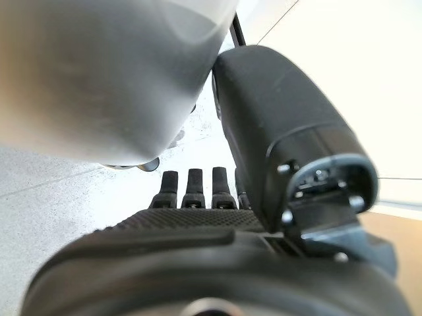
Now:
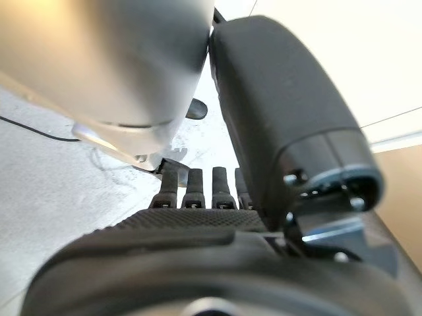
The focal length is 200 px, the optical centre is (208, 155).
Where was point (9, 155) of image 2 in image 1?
out of view
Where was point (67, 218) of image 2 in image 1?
[18, 159]
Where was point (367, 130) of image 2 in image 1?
hidden
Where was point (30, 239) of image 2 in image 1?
out of view
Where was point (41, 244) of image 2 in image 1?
out of view
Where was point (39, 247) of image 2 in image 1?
out of view
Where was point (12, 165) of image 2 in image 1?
out of view
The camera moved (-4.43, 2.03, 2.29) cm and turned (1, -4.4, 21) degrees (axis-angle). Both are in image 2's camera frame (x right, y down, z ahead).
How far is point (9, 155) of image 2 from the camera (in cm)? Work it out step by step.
Match in image 1: out of view, so can't triangulate
Depth by eye ≈ 51.3 cm
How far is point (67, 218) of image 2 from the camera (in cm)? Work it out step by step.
Match in image 1: (18, 159)
Lens distortion: small
With the camera's turn undone = (18, 159) rotated by (-1, 4.4, -21) degrees = (58, 223)
Disparity in x = 58 − 67 = -9 px, too small to triangulate
Depth by eye ≈ 51.7 cm
